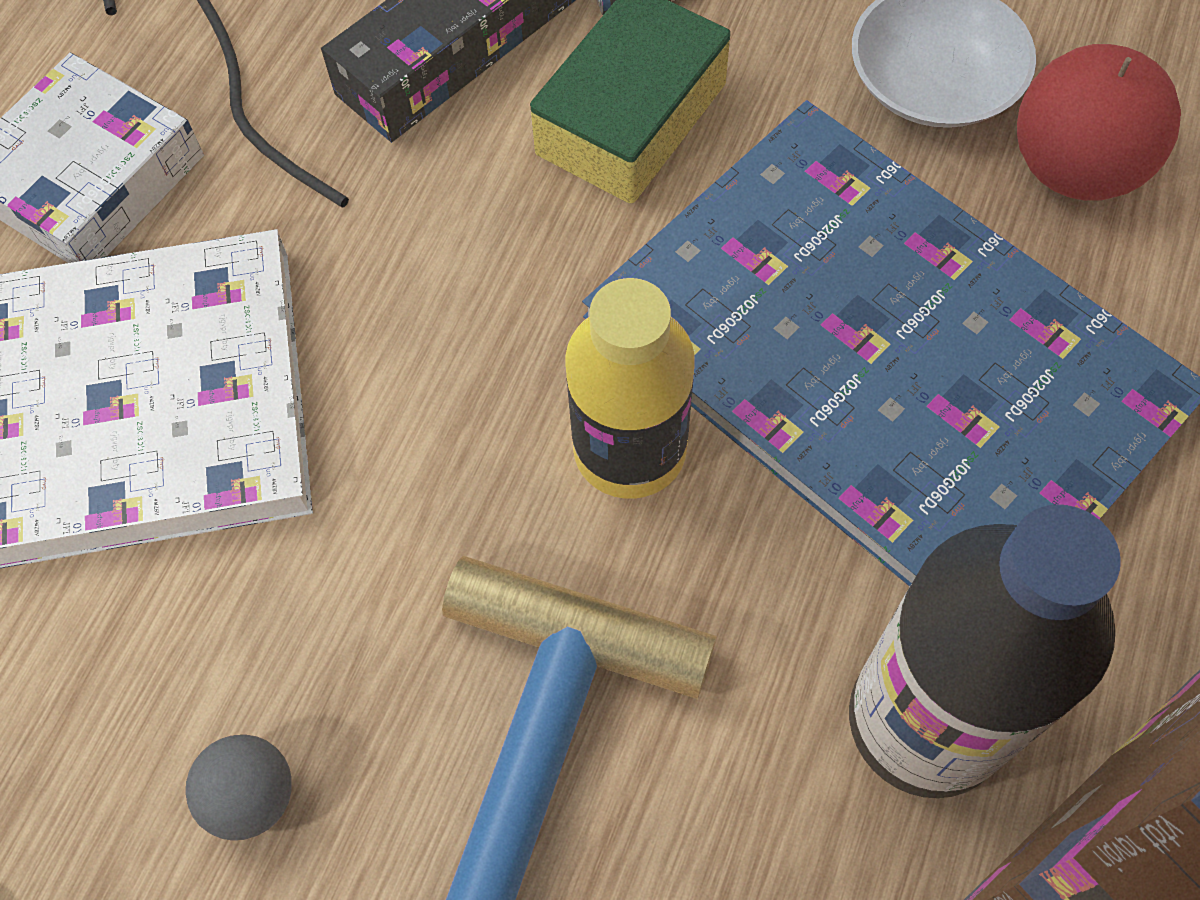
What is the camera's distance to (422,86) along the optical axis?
0.657 m

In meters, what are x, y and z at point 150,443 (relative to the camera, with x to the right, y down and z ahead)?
(-0.195, -0.003, 0.578)

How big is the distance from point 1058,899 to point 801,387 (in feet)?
0.863

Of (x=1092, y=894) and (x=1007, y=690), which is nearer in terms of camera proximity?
(x=1092, y=894)

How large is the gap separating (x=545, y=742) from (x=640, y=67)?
1.062 feet

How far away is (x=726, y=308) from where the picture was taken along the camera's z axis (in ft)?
1.996

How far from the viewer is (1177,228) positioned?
2.097 feet

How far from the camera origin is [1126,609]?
55.9 centimetres

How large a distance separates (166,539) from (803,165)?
34.3 centimetres

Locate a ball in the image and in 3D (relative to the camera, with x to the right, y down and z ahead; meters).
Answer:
[238, 787], at (-0.135, 0.126, 0.496)

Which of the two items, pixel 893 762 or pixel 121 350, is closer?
pixel 893 762

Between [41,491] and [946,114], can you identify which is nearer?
[41,491]

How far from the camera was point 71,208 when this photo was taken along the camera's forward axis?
0.622m

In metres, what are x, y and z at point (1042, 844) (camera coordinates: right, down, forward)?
(0.150, 0.133, 0.450)

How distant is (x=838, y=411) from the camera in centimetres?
58.5

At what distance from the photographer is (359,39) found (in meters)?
0.653

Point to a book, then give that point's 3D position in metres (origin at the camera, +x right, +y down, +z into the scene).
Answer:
(900, 349), at (0.135, -0.045, 0.598)

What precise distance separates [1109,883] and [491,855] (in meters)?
0.233

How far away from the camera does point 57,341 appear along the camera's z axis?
601mm
